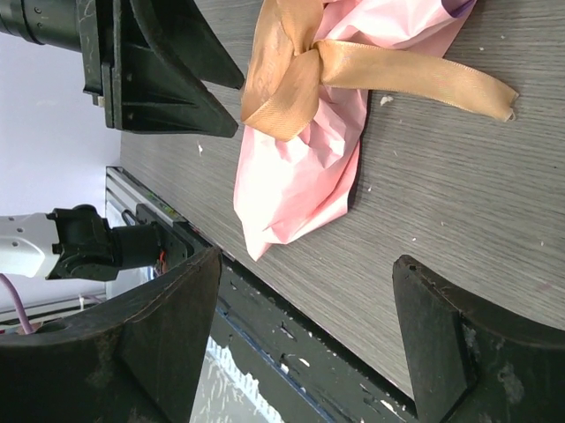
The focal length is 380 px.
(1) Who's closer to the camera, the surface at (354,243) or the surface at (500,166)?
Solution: the surface at (500,166)
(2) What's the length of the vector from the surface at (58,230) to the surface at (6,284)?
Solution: 7.9 cm
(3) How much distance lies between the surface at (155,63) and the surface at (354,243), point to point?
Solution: 18.3 cm
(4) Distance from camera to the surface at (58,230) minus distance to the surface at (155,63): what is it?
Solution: 23.7 cm
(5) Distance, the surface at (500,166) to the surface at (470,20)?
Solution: 8.6 cm
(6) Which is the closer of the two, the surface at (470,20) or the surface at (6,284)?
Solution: the surface at (470,20)
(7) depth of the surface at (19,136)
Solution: 70.9 cm
